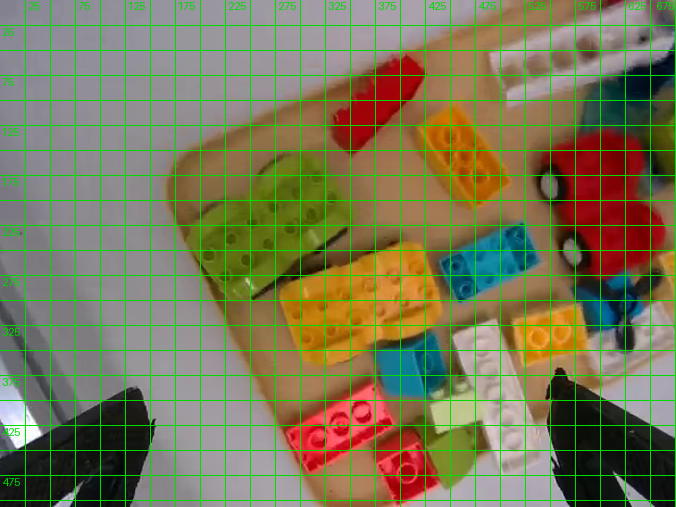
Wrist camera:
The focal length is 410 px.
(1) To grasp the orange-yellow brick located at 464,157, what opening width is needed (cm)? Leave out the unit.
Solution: 4
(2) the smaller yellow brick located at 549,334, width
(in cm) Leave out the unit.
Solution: 3
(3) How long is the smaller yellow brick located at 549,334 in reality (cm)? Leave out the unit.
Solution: 5
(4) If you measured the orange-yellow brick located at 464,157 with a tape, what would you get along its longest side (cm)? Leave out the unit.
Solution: 7
